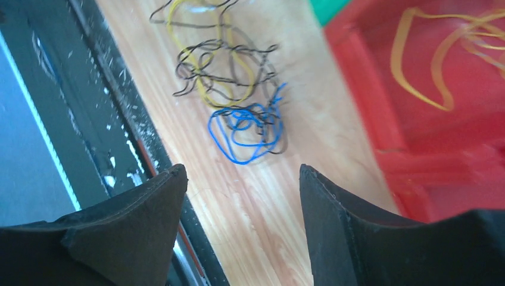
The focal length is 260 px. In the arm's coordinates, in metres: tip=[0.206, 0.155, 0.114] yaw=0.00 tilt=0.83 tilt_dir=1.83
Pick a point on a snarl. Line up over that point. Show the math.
Snarl: pixel (231, 89)
Spot straight below the gripper: (274, 150)
Gap right in the image ~ -0.044 m
Gap up in the image ~ 0.061 m
Image right, in the arm's axes = (cos(yaw), sin(yaw)) = (cos(0.00), sin(0.00)) = (1.000, 0.000)
Image up, in the arm's axes = (-sin(yaw), cos(yaw)) = (0.000, 1.000)
Move = gap right * image right + gap up * image up = -0.044 * (1.000, 0.000) + 0.061 * (0.000, 1.000) = (-0.044, 0.061) m
Target = tip + move = (0.206, 0.155) + (-0.044, 0.061) = (0.162, 0.216) m
Length of the move = sqrt((-0.044)**2 + 0.061**2) = 0.075 m
Lined up before moving (within 0.02 m)? 0.075 >= 0.02, so no
